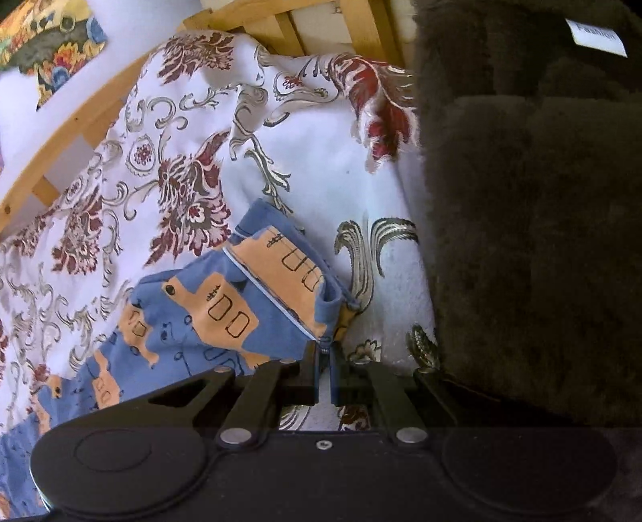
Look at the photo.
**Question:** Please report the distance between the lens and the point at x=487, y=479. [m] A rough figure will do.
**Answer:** 0.04 m

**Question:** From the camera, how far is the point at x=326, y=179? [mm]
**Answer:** 179 mm

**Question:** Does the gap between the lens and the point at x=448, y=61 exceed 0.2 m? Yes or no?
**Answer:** No

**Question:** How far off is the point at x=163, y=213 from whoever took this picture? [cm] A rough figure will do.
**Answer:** 32 cm

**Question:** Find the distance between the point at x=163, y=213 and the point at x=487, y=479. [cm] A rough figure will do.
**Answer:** 38 cm

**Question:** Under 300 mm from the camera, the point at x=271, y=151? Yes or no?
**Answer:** Yes

